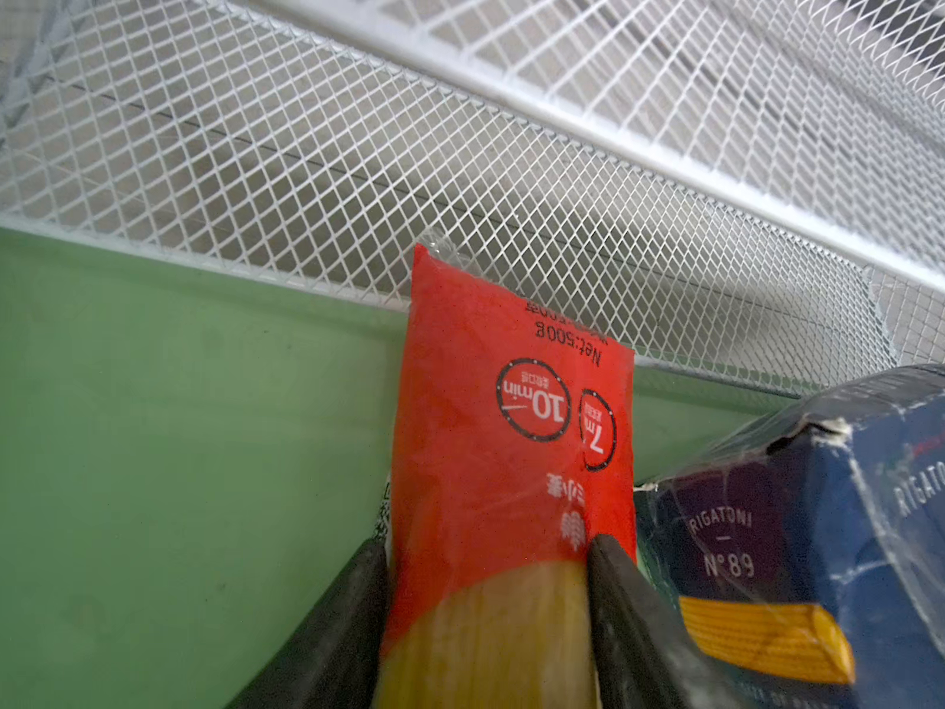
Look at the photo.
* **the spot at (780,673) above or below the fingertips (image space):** Below.
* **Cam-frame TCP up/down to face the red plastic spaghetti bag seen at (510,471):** Up.
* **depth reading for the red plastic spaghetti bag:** 9 centimetres.
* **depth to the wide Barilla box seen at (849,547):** 8 centimetres.
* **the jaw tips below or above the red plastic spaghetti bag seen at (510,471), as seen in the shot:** Below.
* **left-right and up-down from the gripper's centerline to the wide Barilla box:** Right 7 centimetres, up 2 centimetres.
